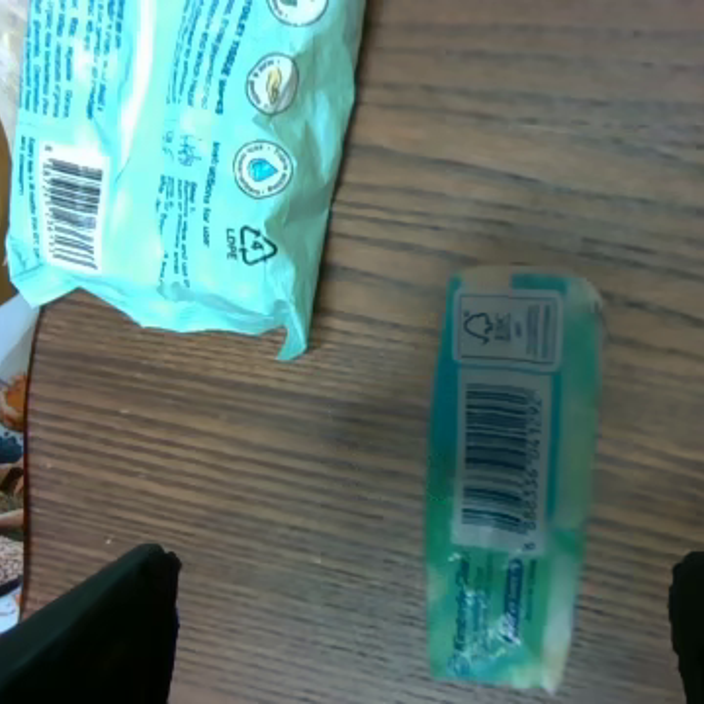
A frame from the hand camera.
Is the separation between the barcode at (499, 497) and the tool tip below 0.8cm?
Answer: no
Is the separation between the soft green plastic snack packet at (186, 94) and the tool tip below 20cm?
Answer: yes
